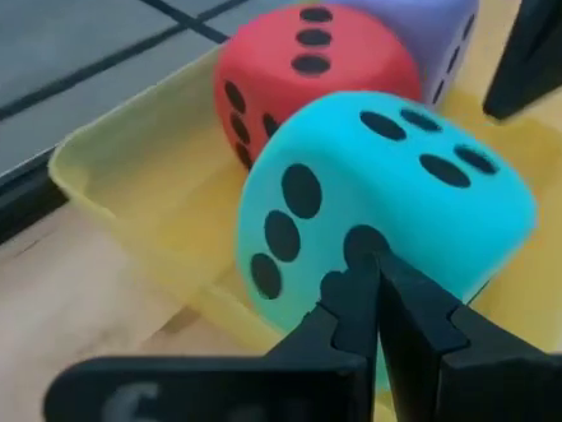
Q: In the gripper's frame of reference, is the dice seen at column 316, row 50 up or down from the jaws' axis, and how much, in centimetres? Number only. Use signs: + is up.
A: 5
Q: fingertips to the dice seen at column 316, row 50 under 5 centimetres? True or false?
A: false
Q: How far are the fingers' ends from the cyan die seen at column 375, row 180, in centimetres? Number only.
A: 2
